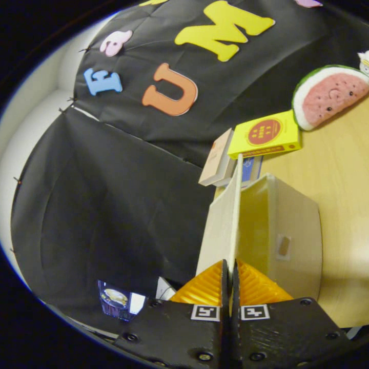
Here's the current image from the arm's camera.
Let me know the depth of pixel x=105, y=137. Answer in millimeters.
~1109 millimeters
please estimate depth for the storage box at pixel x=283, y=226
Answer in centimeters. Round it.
~19 centimeters
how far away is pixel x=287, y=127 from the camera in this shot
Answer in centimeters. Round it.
~43 centimeters
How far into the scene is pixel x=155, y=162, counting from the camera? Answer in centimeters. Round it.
~117 centimeters
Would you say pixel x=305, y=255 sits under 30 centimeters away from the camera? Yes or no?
yes
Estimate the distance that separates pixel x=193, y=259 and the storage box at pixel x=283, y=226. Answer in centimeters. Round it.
~99 centimeters
